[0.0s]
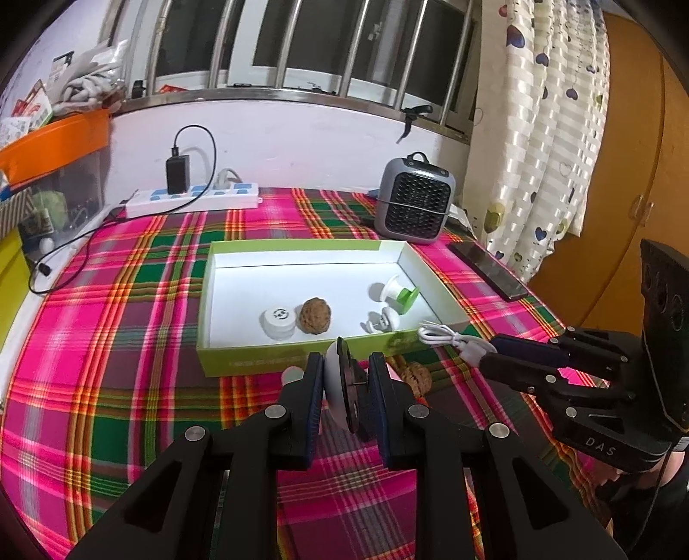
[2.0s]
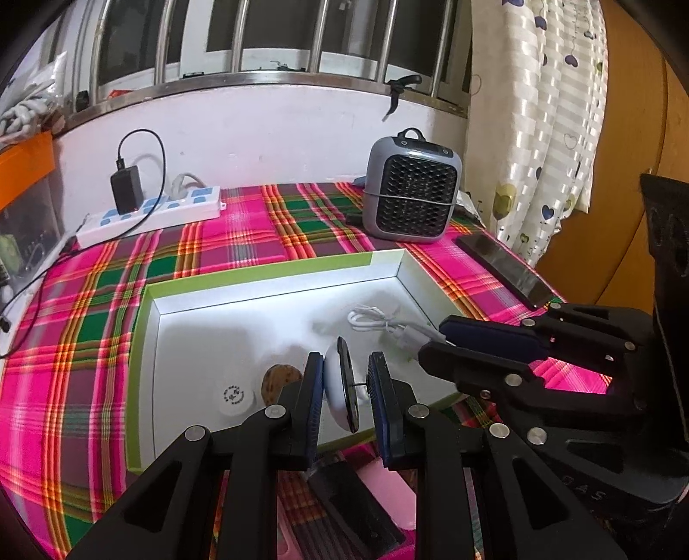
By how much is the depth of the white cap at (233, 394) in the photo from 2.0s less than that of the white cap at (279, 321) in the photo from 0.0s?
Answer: 7.3 cm.
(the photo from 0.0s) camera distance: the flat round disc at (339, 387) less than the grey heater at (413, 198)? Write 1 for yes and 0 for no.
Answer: 1
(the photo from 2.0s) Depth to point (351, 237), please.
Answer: 32.6 cm.
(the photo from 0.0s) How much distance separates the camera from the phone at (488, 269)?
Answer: 39.9 cm.
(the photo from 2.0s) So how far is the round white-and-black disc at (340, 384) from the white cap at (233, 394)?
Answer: 7.5 cm.
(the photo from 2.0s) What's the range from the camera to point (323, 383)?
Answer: 10.6 cm.
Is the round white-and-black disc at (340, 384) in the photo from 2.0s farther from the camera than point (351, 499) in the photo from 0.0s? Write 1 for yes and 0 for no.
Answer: 0
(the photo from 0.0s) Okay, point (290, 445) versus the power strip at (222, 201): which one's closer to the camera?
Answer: Point (290, 445).
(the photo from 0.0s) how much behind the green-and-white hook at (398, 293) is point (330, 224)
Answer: 15.1 cm.
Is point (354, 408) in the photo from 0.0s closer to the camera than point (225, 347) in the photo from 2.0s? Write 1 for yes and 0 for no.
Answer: 1
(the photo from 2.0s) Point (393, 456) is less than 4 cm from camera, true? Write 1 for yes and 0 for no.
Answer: 0
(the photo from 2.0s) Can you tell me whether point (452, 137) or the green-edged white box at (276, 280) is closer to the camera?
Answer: The green-edged white box at (276, 280).
